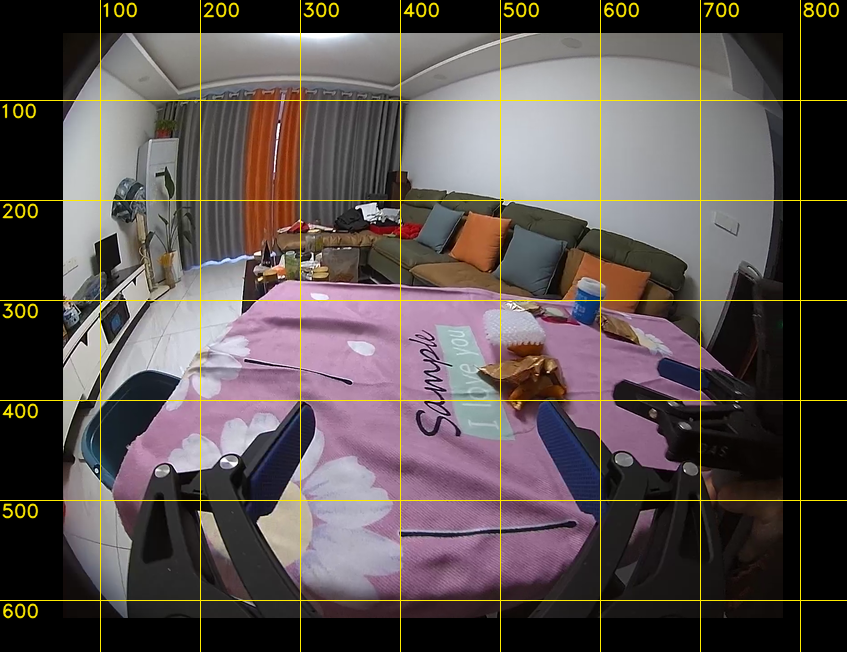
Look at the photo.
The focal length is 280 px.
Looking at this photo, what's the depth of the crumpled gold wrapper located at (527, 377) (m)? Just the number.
0.265

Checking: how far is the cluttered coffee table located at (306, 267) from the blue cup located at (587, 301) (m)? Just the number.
1.079

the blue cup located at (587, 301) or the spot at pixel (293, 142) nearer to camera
blue cup located at (587, 301)

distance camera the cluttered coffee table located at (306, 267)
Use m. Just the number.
1.117

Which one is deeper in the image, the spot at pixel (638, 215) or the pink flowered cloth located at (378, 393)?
spot at pixel (638, 215)

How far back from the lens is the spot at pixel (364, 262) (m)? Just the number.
2.502

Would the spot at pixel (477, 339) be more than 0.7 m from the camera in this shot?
No.

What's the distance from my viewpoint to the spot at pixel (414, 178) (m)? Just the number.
3.328

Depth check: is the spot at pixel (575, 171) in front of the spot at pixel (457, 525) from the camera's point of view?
No.

